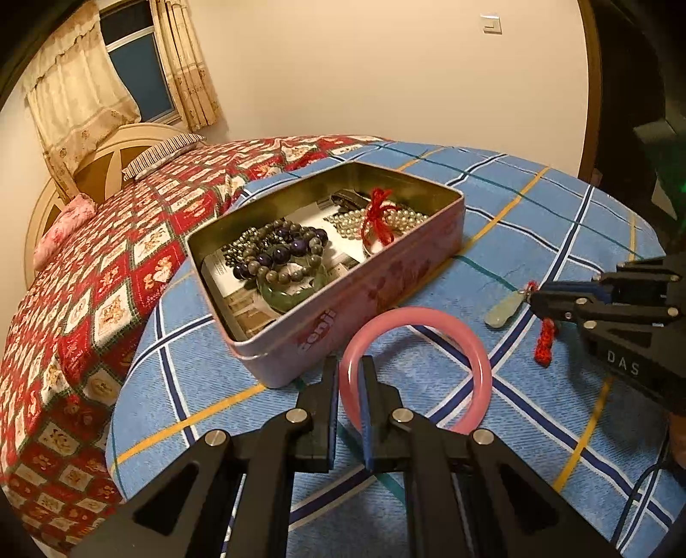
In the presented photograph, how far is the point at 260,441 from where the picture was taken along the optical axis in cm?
6.4

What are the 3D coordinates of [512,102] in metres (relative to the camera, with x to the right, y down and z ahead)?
(0.747, -0.861, 0.757)

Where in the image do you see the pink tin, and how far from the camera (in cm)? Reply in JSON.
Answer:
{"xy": [369, 296], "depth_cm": 15.7}

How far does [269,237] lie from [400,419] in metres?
0.172

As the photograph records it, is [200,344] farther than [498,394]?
Yes

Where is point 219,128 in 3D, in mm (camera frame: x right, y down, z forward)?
(-1098, -1461, 1769)

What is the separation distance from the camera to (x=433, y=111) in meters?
1.067

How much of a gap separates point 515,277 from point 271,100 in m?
2.403

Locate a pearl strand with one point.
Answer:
(406, 219)

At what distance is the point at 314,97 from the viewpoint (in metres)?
1.473

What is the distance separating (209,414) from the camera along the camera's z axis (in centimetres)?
13.4

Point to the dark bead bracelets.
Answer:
(283, 253)

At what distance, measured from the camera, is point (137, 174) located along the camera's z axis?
119.7 centimetres

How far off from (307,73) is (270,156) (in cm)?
151.1

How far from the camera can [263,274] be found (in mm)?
174

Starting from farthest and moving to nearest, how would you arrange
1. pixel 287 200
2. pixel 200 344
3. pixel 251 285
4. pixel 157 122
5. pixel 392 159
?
pixel 157 122, pixel 392 159, pixel 287 200, pixel 251 285, pixel 200 344

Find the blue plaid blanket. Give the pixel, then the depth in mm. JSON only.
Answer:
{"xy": [536, 223], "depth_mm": 213}

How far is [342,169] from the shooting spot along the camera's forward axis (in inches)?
10.65

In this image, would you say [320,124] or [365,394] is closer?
[365,394]

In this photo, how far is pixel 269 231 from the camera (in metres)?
0.205

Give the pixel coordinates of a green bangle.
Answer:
[292,292]

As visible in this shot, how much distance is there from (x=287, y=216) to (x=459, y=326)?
0.666 feet
